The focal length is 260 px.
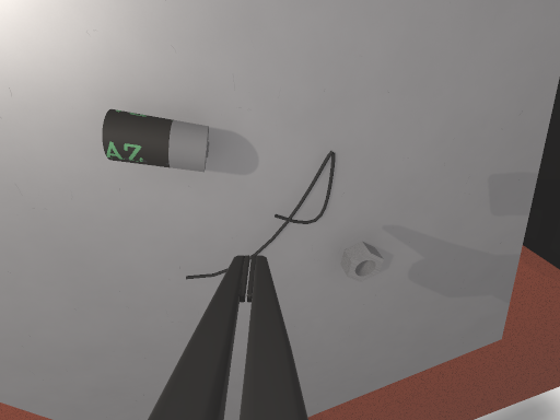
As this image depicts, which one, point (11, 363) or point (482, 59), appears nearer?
point (482, 59)

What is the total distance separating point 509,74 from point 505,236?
215mm

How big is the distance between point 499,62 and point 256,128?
20.6cm

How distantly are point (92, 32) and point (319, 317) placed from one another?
364mm

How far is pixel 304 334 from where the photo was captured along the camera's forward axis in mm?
370

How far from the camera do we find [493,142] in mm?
254

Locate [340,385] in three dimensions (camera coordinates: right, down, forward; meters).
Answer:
(0.113, 0.328, 0.484)

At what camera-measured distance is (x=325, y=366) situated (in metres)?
0.43

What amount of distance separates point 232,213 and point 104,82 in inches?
5.22

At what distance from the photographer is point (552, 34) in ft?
0.68

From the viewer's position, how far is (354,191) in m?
0.25

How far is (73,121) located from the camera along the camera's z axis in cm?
17.8

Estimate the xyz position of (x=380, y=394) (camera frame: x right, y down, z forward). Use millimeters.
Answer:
(851, 1567, 2200)

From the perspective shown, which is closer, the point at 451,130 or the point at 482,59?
the point at 482,59

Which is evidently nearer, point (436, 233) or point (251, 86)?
point (251, 86)

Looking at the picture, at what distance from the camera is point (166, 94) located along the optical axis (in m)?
0.18

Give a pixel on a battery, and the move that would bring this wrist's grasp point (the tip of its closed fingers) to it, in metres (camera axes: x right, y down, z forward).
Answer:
(154, 141), offset (-0.066, -0.066, 0.044)

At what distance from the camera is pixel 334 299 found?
339 millimetres
